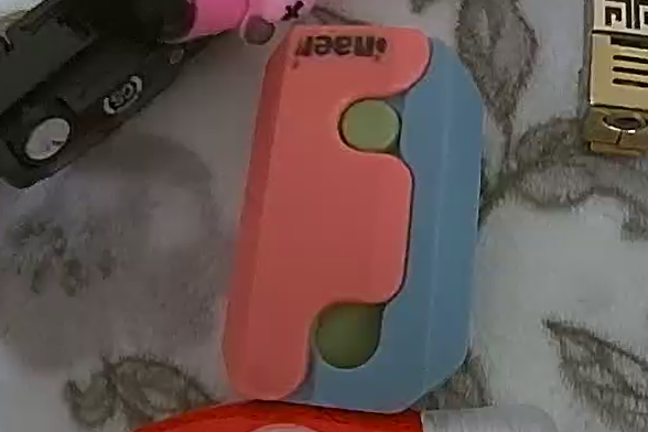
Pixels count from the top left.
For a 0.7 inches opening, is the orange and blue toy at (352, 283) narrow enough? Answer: no
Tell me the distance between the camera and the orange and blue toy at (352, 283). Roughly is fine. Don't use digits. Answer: four inches
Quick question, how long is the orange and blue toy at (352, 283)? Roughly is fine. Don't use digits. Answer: three inches
